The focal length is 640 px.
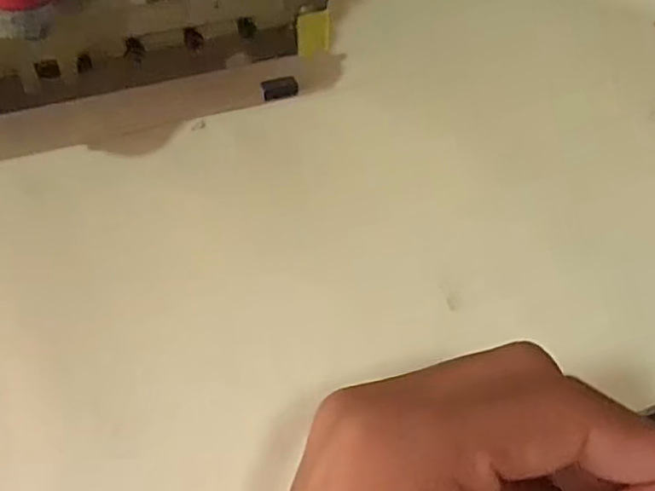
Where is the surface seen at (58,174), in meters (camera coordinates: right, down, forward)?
(-0.152, -0.040, 0.360)

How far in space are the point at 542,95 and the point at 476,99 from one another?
0.046m

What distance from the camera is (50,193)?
352mm

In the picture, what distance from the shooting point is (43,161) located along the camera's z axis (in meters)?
0.365

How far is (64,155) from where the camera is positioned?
367 millimetres

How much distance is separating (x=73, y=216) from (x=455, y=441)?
279 millimetres

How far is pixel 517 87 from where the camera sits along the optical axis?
0.431m

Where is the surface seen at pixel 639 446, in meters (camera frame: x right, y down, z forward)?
(0.062, 0.040, 0.127)

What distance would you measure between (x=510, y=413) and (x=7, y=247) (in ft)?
0.962

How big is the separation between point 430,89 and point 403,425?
1.110 ft

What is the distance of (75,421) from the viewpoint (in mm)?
265

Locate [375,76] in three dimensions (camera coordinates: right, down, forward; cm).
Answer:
(3.2, -11.3, 42.7)

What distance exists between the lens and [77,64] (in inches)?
11.99

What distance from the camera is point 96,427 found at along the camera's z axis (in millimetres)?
265

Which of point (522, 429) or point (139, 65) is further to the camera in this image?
point (139, 65)

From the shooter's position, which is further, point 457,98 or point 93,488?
point 457,98

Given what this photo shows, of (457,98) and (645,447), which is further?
(457,98)

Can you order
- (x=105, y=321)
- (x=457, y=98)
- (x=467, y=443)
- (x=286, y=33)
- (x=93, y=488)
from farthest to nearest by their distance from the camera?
(x=457, y=98) → (x=286, y=33) → (x=105, y=321) → (x=93, y=488) → (x=467, y=443)

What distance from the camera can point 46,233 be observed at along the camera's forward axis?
0.337 metres

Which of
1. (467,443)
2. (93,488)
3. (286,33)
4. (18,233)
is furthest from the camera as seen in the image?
(286,33)

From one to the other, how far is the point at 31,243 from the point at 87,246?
30 millimetres

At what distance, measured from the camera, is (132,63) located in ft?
1.080
